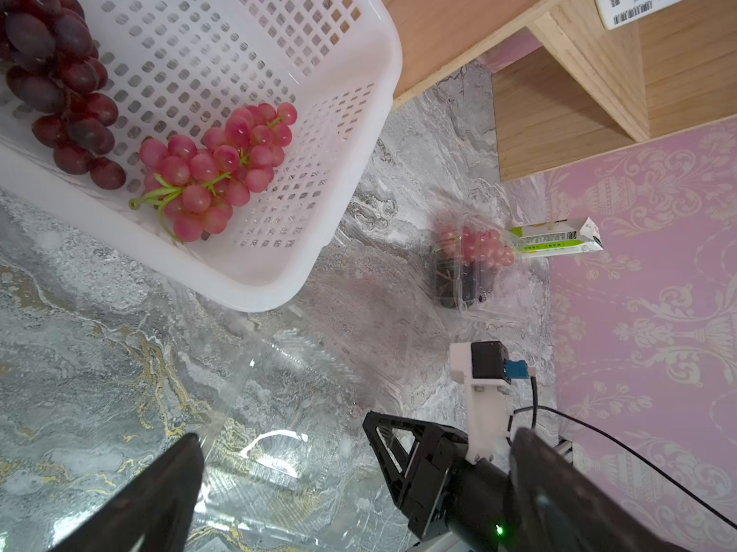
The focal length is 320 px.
In the gripper's frame, what's the up/down move from the current aim to the white basket at pixel [198, 53], in mm? Return JSON. Use signs: + is down.
=> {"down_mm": -119}
how far in front of the tool tip is the white basket at pixel [198, 53], along the approach
[mm] Return JSON.
=> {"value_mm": 249}
how much left or right till im lined up with the white basket at pixel [198, 53]
[mm] Return JSON. Use signs: + is right.
=> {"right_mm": -134}
